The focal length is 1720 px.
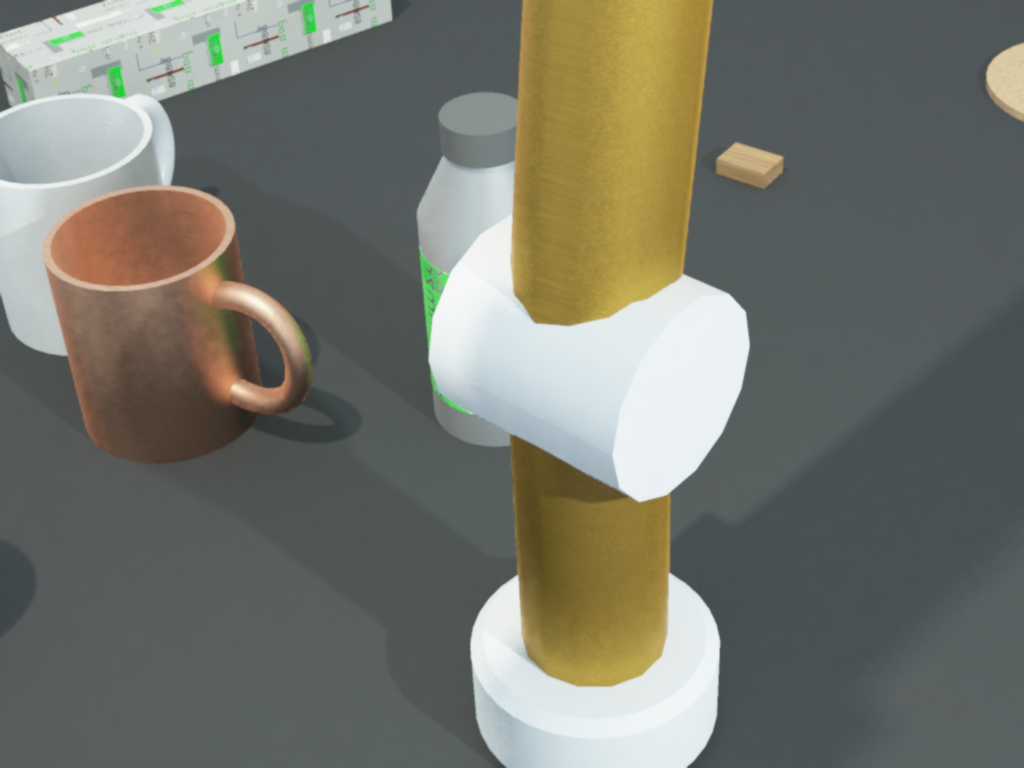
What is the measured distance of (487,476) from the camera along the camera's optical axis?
0.641 metres

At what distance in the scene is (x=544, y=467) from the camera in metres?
0.463

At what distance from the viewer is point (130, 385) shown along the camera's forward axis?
632 millimetres

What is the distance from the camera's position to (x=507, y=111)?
0.595m

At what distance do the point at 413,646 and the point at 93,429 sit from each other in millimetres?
168

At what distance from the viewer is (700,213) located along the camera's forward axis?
0.775 m

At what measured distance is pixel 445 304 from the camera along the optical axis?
45.4 centimetres

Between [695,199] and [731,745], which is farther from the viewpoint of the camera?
[695,199]

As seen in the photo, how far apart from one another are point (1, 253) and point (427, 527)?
0.215 m

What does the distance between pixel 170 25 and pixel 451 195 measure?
323mm

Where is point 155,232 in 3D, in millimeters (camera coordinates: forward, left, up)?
(670, 139, 59)

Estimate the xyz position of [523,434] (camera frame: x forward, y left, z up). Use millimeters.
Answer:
(454, -3, -13)

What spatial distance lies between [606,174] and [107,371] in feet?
0.926

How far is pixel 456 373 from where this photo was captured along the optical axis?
45.6 centimetres

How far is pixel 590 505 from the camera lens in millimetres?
466

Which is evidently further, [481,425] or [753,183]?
[753,183]

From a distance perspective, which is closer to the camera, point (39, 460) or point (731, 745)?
point (731, 745)
